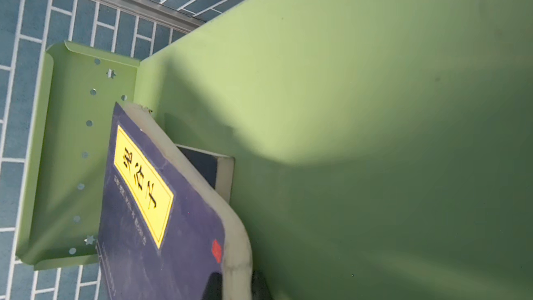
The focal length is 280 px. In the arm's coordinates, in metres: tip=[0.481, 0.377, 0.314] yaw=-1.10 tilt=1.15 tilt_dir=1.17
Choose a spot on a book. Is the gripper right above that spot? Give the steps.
Book: pixel (173, 237)
Spot straight below the gripper: (274, 279)
Gap right in the picture ≈ -0.034 m
Gap up in the picture ≈ 0.014 m
Picture right, in the arm's axes = (cos(yaw), sin(yaw)) = (cos(-1.10), sin(-1.10)) = (0.454, -0.891)
Picture up, in the arm's axes = (-sin(yaw), cos(yaw)) = (0.891, 0.454)
Move = gap right × picture right + gap up × picture up = -0.034 × (0.454, -0.891) + 0.014 × (0.891, 0.454) = (-0.003, 0.037) m
Goal = tip + move = (0.481, 0.377) + (-0.003, 0.037) = (0.478, 0.414) m
Distance to move = √((-0.003)² + 0.037²) = 0.037 m
Lined up (within 0.02 m)? 0.037 ≥ 0.02, so no
